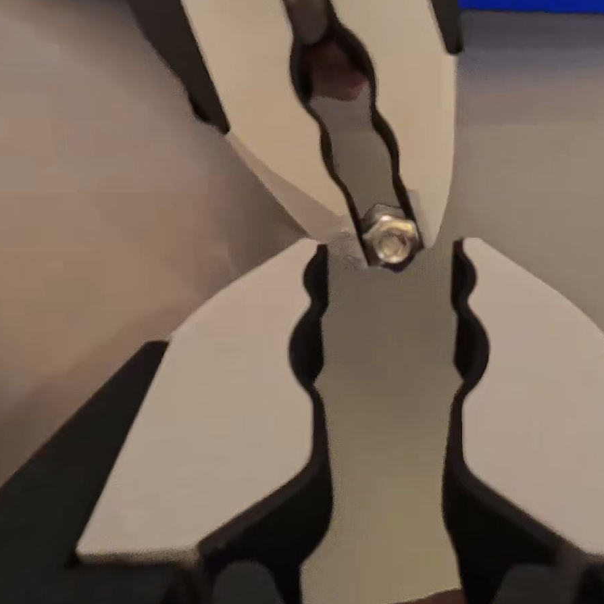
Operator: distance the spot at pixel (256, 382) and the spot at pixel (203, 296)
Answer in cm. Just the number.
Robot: 18.0
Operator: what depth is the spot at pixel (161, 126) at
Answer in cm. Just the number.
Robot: 29.3
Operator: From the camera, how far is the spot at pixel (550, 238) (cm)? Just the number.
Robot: 28.8
